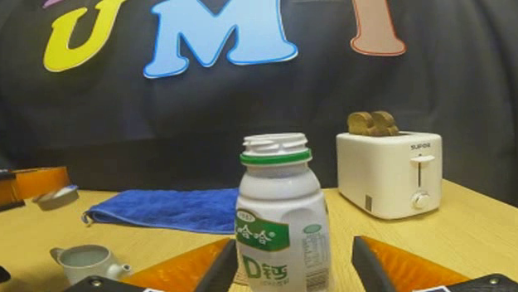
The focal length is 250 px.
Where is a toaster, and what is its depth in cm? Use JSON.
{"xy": [388, 165], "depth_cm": 32.4}
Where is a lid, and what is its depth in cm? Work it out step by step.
Pixel: (278, 148)
Edges: (244, 150), (307, 147)
Apparent span = sqrt((307 - 244)^2 + (150 - 147)^2) = 63 px
Real span ≈ 3.7 cm
Depth = focal length * real span / apparent span = 250 * 3.7 / 63 = 14.7 cm
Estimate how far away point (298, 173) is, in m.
0.15
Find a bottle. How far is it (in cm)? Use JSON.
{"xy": [281, 208], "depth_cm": 14.1}
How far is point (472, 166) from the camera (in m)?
0.50
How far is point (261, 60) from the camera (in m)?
0.49
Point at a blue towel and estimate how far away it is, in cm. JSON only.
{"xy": [186, 211], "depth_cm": 40.4}
